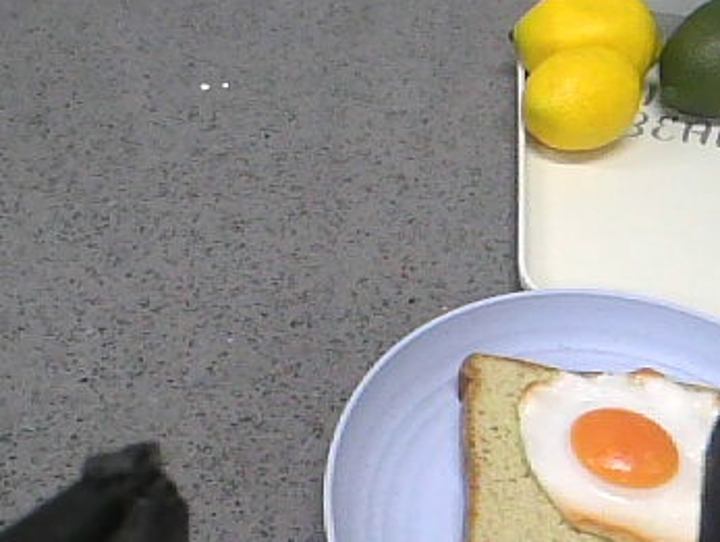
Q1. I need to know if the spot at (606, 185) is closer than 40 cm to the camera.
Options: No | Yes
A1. No

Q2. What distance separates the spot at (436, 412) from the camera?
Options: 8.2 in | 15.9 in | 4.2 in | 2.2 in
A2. 15.9 in

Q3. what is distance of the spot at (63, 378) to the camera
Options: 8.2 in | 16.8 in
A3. 16.8 in

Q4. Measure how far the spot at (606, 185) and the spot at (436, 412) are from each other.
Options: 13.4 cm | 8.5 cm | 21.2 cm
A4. 21.2 cm

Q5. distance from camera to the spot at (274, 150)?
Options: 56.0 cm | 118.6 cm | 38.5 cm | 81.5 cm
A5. 56.0 cm

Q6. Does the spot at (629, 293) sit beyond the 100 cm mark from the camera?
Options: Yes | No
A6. No

